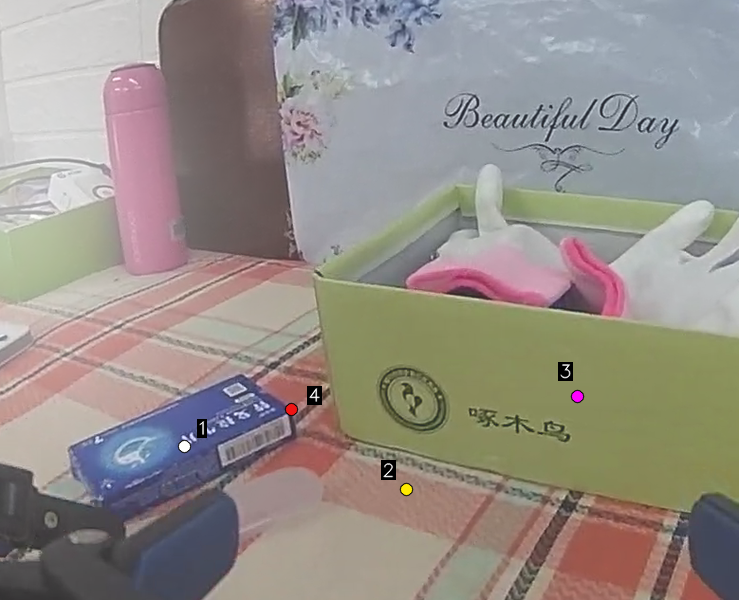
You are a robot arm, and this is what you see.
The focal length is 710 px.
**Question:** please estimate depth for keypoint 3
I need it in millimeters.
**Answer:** Approx. 271 mm

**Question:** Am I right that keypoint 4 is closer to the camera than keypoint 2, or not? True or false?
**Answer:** False

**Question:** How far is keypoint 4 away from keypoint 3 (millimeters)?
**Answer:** Approx. 168 mm

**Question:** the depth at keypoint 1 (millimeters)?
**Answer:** Approx. 326 mm

